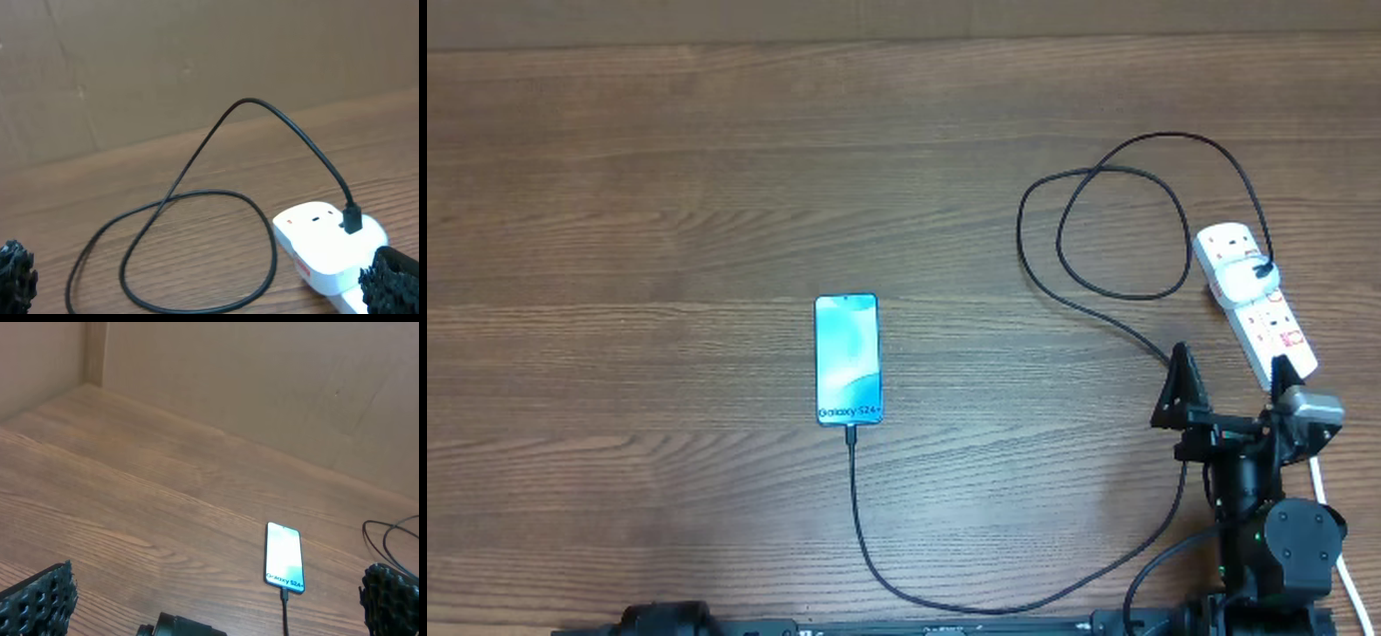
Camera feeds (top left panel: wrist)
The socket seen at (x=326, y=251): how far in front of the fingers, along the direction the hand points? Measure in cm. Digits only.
12.7
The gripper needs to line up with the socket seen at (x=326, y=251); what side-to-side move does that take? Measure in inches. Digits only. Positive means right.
3.5
